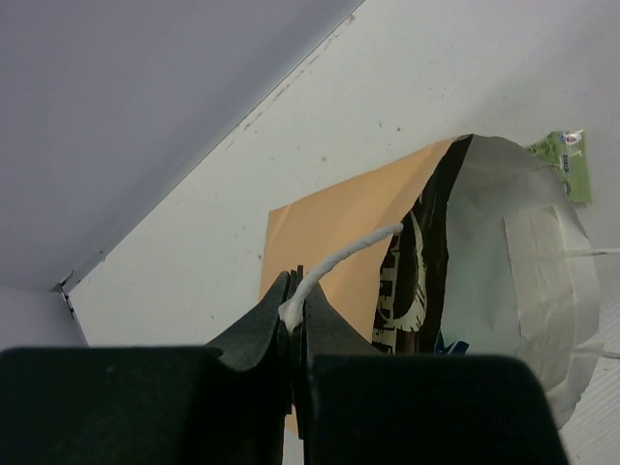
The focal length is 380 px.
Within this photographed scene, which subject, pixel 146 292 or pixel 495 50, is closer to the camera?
pixel 495 50

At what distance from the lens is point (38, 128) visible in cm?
47.3

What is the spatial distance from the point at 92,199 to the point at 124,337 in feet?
0.735

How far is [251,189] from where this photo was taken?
56.7cm

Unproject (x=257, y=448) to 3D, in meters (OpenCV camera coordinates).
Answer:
(-0.011, 0.040, 0.070)

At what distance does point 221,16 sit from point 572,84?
452 mm

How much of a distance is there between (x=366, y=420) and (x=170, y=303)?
0.584 metres

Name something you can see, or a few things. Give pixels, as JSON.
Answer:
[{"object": "brown chip bag", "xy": [412, 281]}]

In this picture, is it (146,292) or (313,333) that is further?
(146,292)

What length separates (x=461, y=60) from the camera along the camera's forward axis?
0.501 m

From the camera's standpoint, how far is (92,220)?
623 mm

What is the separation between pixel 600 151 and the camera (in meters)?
0.410

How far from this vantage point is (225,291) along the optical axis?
53.6cm

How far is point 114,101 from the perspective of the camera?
506 millimetres

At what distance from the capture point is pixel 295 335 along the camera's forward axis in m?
0.099

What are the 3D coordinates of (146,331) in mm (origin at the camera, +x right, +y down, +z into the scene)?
(-256, 145, 567)

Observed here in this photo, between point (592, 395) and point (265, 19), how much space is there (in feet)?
1.997

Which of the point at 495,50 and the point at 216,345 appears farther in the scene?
the point at 495,50
